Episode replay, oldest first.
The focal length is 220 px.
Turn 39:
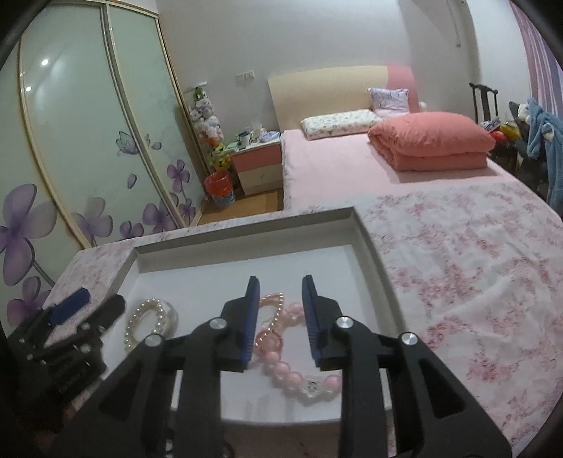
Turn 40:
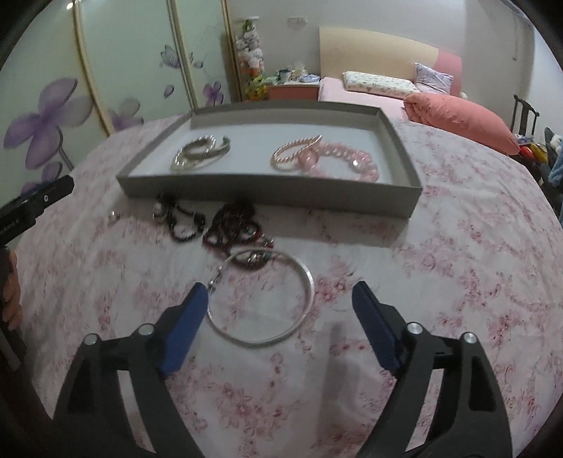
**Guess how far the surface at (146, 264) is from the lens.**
15.9 centimeters

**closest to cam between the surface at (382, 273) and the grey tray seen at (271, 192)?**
the surface at (382, 273)

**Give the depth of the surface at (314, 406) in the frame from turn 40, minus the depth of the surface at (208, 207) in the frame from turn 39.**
-197.1 centimeters

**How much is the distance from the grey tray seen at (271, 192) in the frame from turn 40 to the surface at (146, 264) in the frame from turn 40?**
12.5 centimeters

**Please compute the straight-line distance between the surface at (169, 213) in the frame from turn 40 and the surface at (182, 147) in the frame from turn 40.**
13.4 centimeters

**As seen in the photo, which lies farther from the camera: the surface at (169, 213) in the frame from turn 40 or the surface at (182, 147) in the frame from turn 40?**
the surface at (182, 147) in the frame from turn 40

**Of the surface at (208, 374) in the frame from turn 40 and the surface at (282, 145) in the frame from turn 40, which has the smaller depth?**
the surface at (208, 374) in the frame from turn 40

